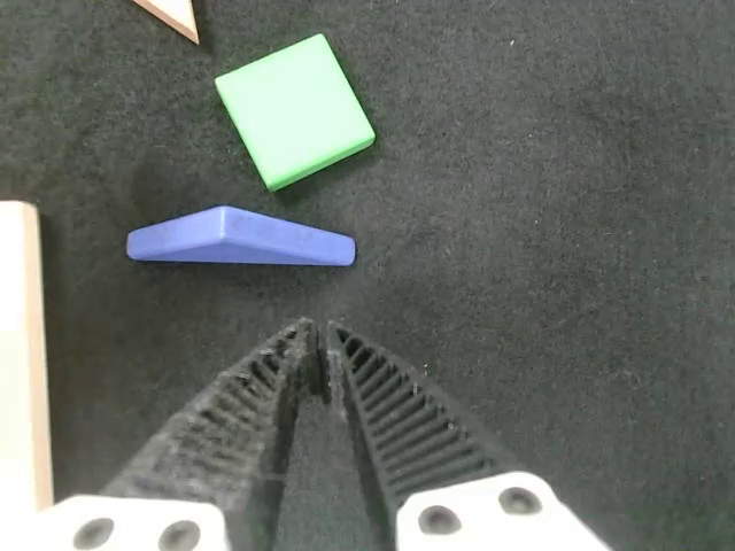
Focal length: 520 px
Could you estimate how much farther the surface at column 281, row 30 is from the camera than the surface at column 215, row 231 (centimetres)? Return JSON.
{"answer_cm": 4.0}

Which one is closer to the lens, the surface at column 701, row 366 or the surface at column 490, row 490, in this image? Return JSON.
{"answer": "surface at column 490, row 490"}

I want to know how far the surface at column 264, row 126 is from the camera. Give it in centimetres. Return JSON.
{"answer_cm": 15.5}

